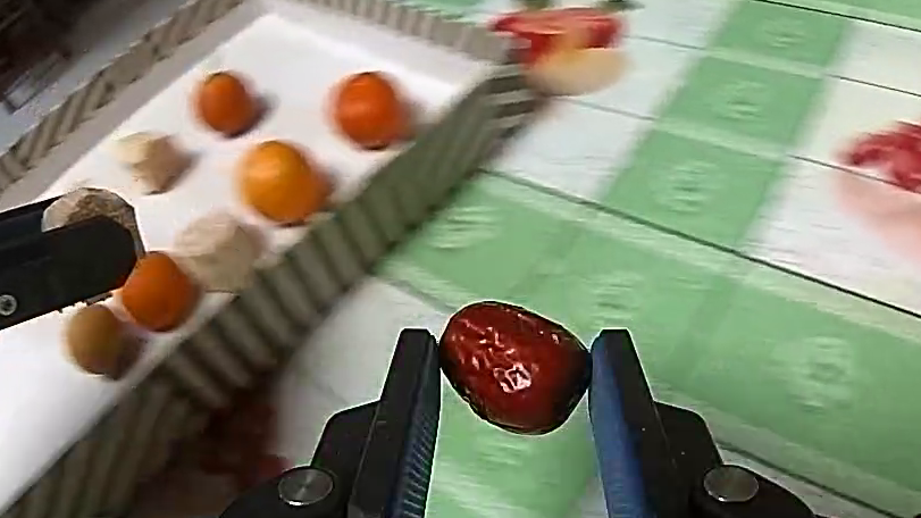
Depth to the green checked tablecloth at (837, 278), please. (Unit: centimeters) approx. 19.4 cm
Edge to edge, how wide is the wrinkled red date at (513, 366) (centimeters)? approx. 2.6 cm
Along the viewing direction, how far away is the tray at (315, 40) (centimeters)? approx. 37.4 cm
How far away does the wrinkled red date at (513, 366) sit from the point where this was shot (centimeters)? approx. 11.2 cm
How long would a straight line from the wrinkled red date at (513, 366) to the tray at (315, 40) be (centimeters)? approx. 30.2 cm
